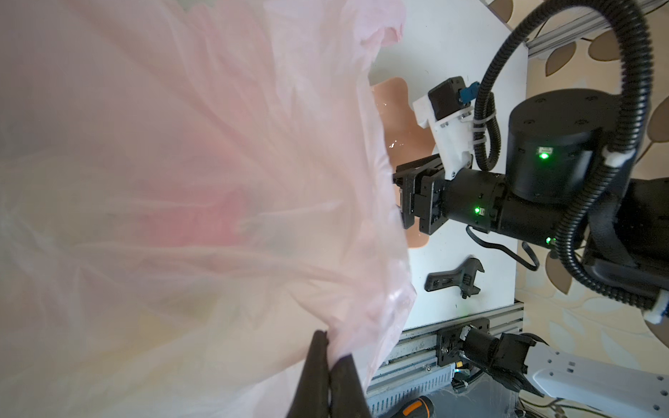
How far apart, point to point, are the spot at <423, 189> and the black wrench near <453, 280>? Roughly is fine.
My estimate is 37 centimetres.
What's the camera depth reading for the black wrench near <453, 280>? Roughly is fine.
52 centimetres from the camera.
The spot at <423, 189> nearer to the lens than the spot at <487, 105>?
no
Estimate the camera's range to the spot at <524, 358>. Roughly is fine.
The depth is 41 centimetres.
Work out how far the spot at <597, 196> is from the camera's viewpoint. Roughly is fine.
Roughly 16 centimetres.
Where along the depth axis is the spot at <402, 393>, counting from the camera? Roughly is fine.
45 centimetres.
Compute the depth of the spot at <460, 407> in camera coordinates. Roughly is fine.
55 centimetres, roughly.
